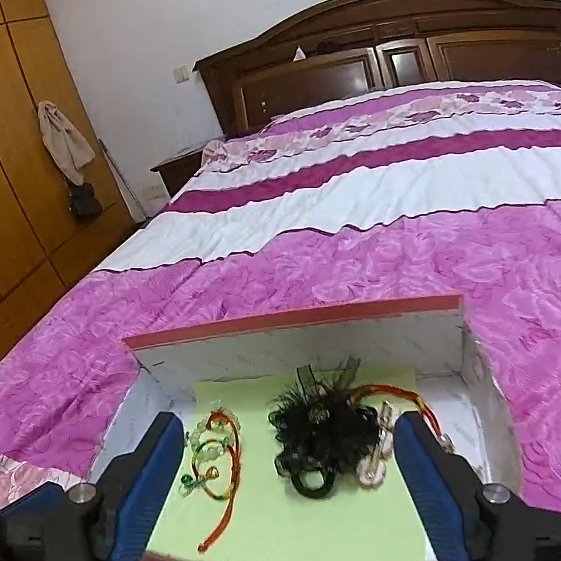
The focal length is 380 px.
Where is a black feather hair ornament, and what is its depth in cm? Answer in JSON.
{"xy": [325, 431], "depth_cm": 23.2}
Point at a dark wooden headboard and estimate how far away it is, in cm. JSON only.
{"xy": [384, 36], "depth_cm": 140.6}
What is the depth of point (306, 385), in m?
0.265
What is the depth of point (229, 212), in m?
0.815
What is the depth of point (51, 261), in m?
1.801
